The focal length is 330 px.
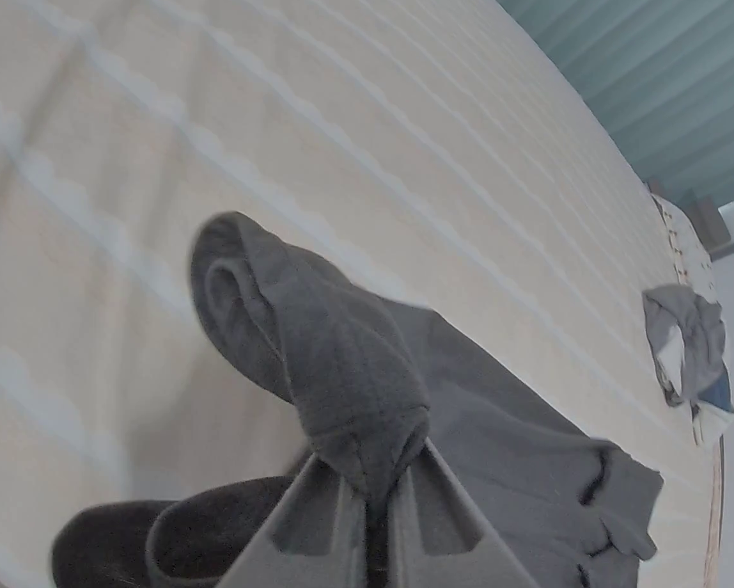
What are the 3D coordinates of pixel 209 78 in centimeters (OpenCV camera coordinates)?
(-10.5, -13.8, 17.7)

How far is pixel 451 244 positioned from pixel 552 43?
145.7 centimetres

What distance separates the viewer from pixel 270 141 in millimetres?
192

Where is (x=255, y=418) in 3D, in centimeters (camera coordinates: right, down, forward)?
(-5.2, 5.8, 14.8)

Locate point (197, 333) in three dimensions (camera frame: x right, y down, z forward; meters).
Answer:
(-0.078, 0.019, 0.144)

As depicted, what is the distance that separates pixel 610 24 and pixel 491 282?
1.491 meters

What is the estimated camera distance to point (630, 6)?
2.535ft

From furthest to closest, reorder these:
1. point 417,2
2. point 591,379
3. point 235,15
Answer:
point 417,2
point 591,379
point 235,15

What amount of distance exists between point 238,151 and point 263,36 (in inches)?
4.84

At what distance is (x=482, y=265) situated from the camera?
270 millimetres

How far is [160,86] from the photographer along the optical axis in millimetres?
158

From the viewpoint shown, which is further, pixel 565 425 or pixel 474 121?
pixel 474 121

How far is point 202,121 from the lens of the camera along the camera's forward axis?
0.169 metres

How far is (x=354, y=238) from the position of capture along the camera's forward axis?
20.7 cm

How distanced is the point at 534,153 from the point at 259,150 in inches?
15.83

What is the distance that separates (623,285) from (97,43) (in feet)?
2.339

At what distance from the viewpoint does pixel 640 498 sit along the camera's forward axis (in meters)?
0.272

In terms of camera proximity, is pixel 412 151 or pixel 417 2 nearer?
pixel 412 151

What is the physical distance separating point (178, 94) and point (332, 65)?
13.8cm

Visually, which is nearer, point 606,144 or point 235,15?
point 235,15

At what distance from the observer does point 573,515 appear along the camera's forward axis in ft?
0.703

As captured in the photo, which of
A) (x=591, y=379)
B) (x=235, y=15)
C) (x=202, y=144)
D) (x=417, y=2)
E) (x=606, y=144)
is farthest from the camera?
(x=606, y=144)

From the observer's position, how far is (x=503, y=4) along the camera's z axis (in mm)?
999
